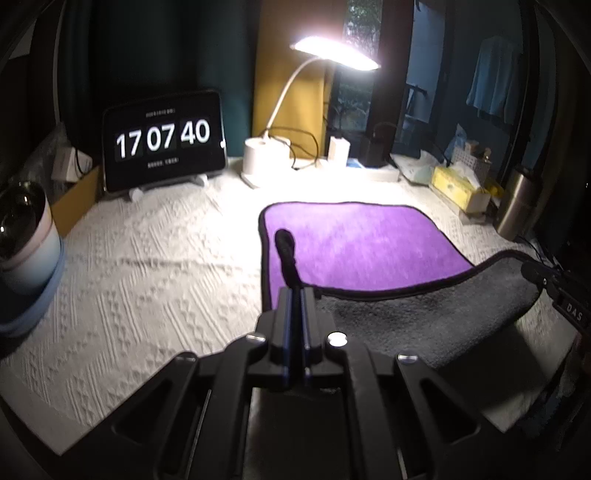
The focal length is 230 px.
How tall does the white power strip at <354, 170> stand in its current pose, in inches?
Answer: 0.9 in
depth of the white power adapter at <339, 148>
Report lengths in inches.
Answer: 16.4 in
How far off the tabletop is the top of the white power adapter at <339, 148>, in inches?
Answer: 2.9 in
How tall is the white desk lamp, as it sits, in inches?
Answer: 9.5 in
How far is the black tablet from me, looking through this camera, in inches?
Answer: 13.8 in
